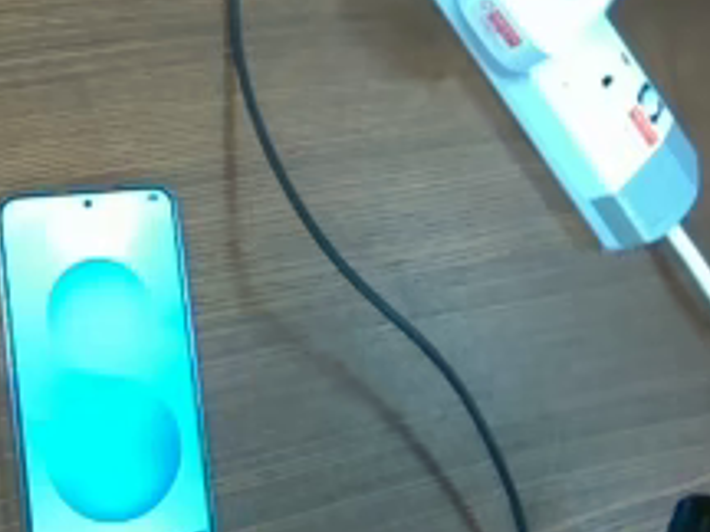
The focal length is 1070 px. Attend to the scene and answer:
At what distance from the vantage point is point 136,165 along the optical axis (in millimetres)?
408

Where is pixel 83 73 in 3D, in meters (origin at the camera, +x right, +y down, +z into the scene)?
(-0.105, -0.074, 0.400)

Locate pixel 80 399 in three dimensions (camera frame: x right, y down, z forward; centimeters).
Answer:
(-9.9, 4.8, 37.8)

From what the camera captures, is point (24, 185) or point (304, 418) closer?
point (24, 185)

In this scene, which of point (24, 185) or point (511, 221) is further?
point (511, 221)

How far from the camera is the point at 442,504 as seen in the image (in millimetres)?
464

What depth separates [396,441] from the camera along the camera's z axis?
455 mm

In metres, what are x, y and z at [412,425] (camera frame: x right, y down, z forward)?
(0.021, 0.065, 0.461)

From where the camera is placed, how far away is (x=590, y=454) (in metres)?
0.51

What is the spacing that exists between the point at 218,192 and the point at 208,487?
114 millimetres

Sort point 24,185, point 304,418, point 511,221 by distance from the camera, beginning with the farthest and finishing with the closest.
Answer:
point 511,221
point 304,418
point 24,185

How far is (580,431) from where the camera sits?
0.51 metres

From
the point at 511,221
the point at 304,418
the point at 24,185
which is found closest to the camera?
the point at 24,185

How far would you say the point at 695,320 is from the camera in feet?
1.81

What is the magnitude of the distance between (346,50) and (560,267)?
141 mm

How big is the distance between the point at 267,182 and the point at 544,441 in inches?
6.67

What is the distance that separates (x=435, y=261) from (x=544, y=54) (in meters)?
0.10

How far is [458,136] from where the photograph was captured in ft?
1.61

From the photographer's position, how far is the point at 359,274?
0.46 metres

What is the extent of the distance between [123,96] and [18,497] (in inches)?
6.14

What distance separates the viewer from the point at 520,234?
503 mm

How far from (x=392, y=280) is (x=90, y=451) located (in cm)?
15.1
